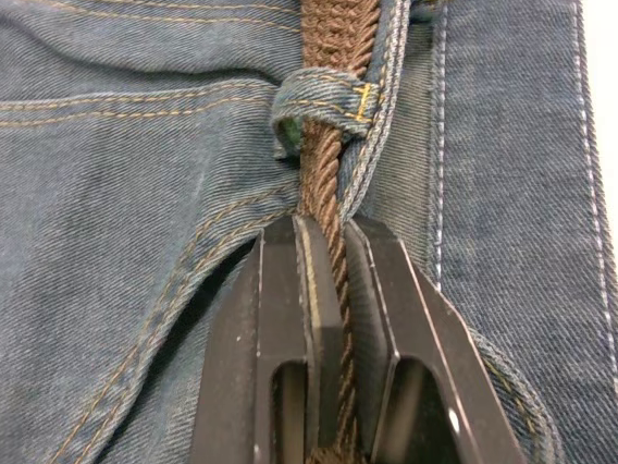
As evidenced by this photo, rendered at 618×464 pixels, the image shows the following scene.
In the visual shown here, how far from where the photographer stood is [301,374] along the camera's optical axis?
0.058m

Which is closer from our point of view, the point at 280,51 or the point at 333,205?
the point at 333,205

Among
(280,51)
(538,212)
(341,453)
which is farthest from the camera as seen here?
(280,51)

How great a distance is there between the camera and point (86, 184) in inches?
4.37

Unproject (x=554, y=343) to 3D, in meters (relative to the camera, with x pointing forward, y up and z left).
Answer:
(0.083, -0.021, -0.047)

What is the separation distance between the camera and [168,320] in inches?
3.76

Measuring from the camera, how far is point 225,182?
105 millimetres

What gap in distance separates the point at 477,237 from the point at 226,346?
6.0cm

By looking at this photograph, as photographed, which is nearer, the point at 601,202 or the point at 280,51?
the point at 601,202

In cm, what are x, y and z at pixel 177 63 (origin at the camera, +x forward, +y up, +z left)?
(11.7, 4.7, 3.7)

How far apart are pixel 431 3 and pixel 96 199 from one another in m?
0.102

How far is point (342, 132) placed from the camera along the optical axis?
0.089 metres

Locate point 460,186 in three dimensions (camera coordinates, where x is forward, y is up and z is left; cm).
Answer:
(9.9, 1.0, -3.5)

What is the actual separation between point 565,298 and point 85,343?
0.347 feet

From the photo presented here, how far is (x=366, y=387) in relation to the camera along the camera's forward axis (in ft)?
0.223

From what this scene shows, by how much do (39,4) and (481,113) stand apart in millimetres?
139

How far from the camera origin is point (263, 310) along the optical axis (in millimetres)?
63

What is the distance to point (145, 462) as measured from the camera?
8.5 centimetres

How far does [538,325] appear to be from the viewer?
0.085 metres

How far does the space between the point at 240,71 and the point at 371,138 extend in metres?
0.050

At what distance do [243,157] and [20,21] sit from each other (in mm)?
94

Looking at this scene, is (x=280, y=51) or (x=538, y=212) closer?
(x=538, y=212)

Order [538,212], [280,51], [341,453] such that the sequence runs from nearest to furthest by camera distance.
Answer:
[341,453] < [538,212] < [280,51]
